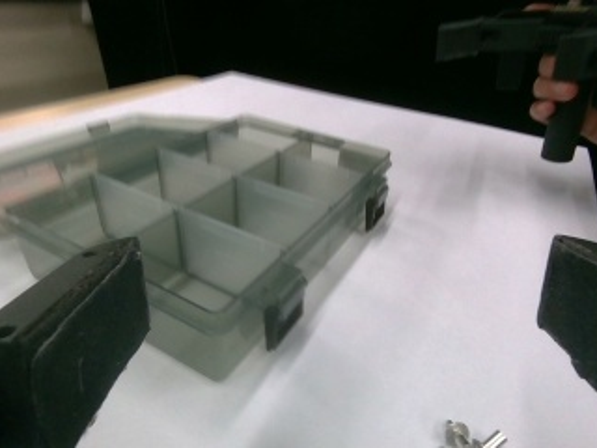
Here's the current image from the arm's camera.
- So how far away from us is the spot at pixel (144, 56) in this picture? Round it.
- about 1.21 meters
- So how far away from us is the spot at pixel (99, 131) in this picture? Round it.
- about 0.38 meters
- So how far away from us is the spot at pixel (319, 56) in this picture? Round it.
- about 0.84 meters
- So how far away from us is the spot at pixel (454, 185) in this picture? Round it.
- about 0.35 meters
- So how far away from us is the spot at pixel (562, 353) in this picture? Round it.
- about 0.20 meters
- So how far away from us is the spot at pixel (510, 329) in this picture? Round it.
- about 0.21 meters
